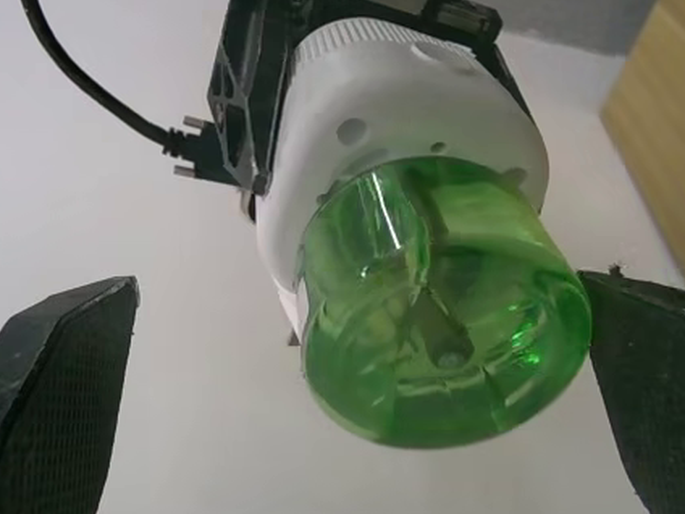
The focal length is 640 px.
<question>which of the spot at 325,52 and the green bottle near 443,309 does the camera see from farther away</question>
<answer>spot at 325,52</answer>
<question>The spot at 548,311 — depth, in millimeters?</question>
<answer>101</answer>
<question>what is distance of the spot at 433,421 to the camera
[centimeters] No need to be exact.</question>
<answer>11</answer>
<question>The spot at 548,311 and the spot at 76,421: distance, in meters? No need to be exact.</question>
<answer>0.07</answer>
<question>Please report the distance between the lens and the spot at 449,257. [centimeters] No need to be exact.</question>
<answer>10</answer>
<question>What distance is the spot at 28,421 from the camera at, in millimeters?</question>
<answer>63</answer>
